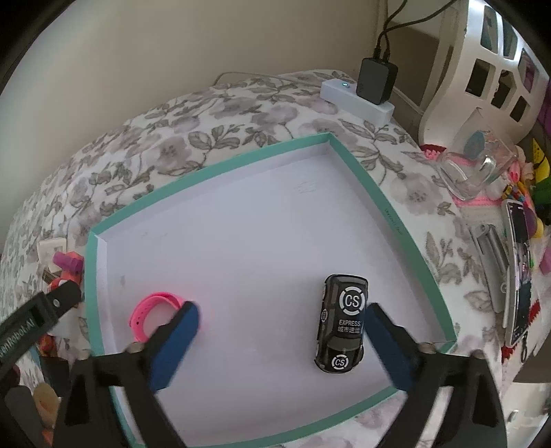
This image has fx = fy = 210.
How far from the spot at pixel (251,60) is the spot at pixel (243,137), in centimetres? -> They're about 26.3 centimetres apart.
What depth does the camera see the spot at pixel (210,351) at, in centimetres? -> Approximately 14.6 centimetres.
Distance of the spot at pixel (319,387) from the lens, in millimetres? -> It's roughly 130 millimetres from the lens.
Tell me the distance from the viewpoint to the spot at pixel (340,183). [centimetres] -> Roughly 20.3 centimetres.
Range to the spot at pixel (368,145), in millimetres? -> 232 millimetres or so.
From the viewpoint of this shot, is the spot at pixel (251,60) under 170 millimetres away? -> no
